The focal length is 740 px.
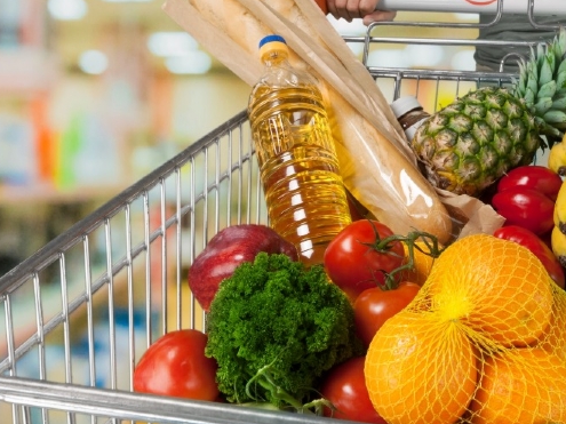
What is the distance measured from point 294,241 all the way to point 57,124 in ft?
6.25

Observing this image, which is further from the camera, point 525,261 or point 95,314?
point 95,314

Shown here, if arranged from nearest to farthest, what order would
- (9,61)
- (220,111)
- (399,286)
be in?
1. (399,286)
2. (9,61)
3. (220,111)

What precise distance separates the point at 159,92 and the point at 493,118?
10.0 ft

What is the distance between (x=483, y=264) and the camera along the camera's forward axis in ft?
2.31

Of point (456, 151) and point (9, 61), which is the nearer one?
point (456, 151)

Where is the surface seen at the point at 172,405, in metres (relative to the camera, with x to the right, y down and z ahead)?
(-0.07, 0.12, 0.47)

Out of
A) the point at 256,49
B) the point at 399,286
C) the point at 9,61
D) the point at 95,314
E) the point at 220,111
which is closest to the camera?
the point at 399,286

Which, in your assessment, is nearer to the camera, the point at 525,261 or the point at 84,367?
the point at 525,261

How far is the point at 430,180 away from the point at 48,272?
1824 millimetres

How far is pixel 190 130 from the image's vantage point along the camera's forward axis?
396cm

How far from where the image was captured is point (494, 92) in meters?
1.26

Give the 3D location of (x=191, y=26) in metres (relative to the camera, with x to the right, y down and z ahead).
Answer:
(-0.16, -0.32, 1.27)

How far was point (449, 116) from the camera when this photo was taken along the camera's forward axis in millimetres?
1244

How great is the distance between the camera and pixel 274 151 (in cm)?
118

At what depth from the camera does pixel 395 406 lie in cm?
65

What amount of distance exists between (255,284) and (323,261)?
0.31 metres

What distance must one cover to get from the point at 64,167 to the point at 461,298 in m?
2.39

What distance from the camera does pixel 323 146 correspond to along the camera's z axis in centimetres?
117

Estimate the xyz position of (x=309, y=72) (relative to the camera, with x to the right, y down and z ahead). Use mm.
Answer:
(43, -229, 1215)

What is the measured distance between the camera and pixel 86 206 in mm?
2992

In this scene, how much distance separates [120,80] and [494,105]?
8.12 ft

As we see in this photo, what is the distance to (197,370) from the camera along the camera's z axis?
746 millimetres
